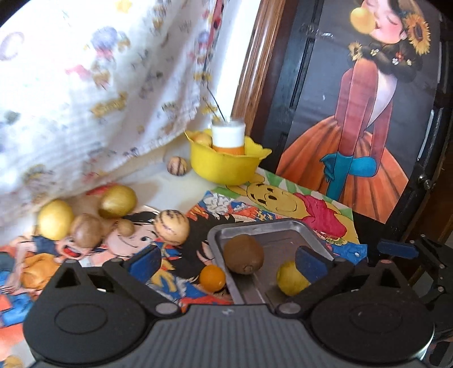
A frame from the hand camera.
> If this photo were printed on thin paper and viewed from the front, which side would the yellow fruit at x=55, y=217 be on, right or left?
left
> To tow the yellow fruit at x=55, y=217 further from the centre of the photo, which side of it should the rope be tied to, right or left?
left
